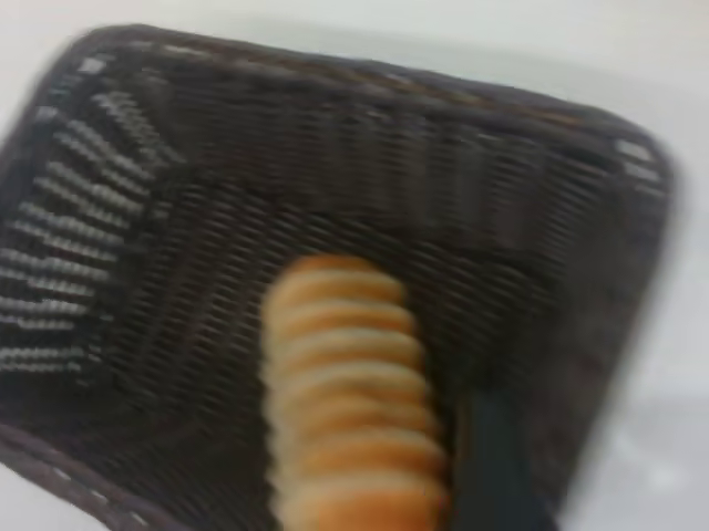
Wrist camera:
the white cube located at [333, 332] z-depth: not in the image
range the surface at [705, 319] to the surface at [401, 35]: 0.217 meters
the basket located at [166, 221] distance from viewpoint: 0.380 meters
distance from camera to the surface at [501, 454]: 0.100 meters
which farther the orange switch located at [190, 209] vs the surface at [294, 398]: no orange switch in this image
